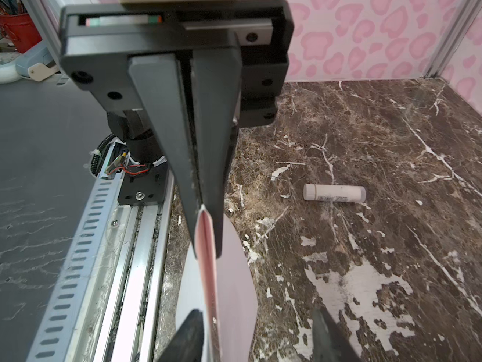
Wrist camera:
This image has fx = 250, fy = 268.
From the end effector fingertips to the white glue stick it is 32.2 centimeters.
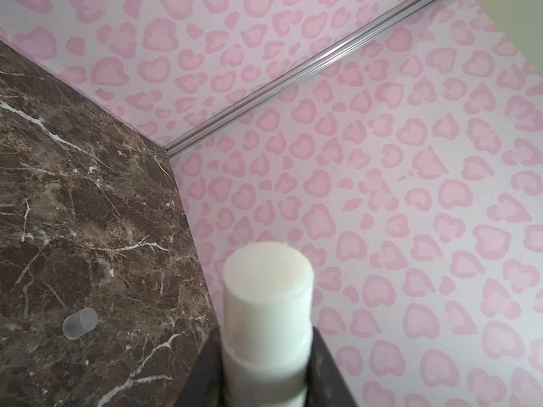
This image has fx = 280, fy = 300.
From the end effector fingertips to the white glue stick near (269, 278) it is 3.9 centimeters.
